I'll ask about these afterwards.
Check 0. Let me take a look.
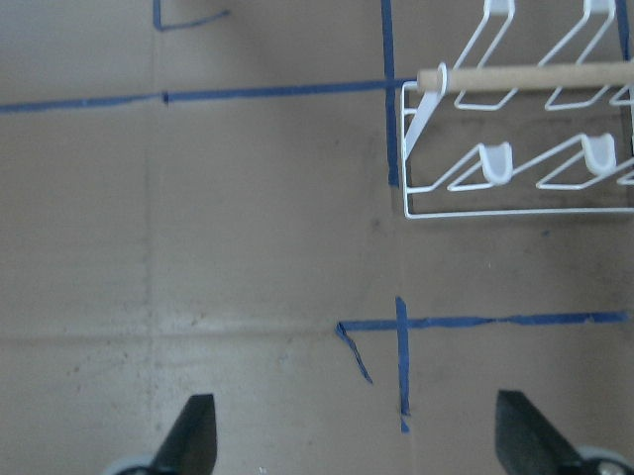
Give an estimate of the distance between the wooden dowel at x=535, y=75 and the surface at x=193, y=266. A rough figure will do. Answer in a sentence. The distance is about 0.35m.
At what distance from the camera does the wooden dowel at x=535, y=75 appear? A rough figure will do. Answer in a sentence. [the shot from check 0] It's roughly 0.29m from the lens.
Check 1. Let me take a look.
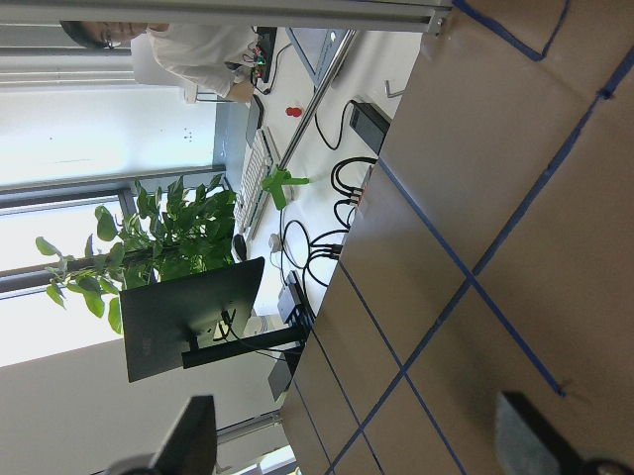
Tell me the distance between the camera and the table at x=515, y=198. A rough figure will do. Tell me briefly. Approximately 0.49m.
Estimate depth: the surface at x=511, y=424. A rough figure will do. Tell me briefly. 0.13m, roughly.
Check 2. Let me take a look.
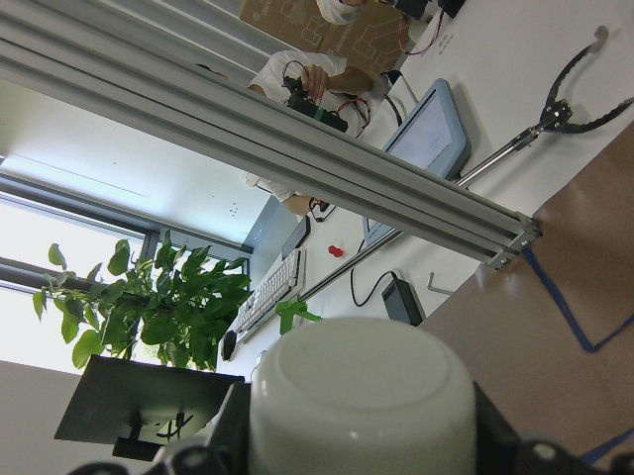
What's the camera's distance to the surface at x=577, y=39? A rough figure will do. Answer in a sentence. The depth is 0.65m.
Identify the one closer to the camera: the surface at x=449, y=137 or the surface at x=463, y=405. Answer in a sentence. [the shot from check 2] The closer one is the surface at x=463, y=405.
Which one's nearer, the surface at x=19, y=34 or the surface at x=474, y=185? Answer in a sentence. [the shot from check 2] The surface at x=19, y=34 is closer to the camera.
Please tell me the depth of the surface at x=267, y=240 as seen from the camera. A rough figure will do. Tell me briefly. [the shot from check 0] Around 0.47m.
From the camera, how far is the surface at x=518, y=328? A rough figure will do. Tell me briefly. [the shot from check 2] Somewhere near 0.50m.
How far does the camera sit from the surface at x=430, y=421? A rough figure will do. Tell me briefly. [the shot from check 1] Maybe 0.69m.
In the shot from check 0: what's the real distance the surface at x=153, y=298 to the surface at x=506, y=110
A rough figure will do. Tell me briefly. About 0.40m, straight-line.
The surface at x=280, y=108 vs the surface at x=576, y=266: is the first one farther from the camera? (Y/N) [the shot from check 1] Y.
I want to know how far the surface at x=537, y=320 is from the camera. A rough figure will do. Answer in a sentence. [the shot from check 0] I'd estimate 0.44m.
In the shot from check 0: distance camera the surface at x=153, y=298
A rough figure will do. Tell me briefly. About 0.47m from the camera.
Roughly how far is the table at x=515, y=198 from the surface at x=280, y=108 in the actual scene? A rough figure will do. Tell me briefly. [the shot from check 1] About 0.79m, straight-line.
